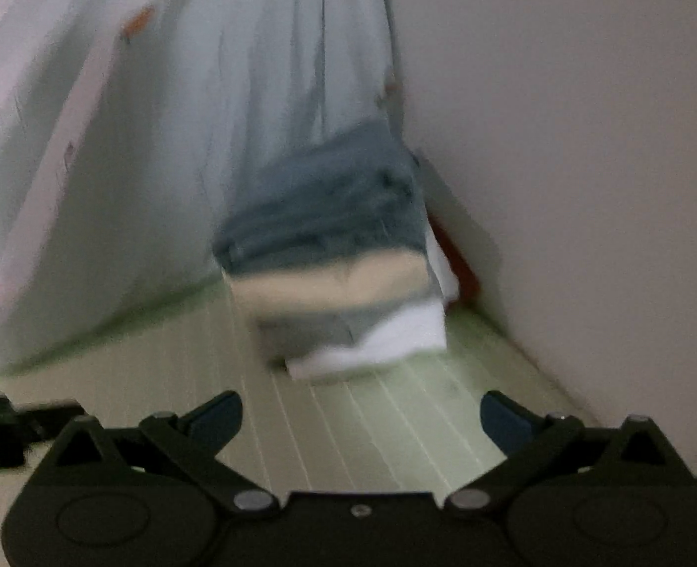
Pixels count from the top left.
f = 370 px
Relative to the camera, the spot at 397,426 sits at a depth of 13.5 inches.
Relative to the camera, the spot at 344,482 sits at a depth of 11.6 inches.
Relative to the camera, the spot at 320,125 sits at a depth of 21.2 inches.
Relative to the camera, the spot at 448,208 sits at a depth of 19.0 inches.
Relative to the camera, the spot at 636,163 sits at a depth of 8.0 inches.
Relative to the camera, the spot at 268,106 sits at a depth of 19.7 inches.
The depth of the spot at 383,15 is 18.1 inches.
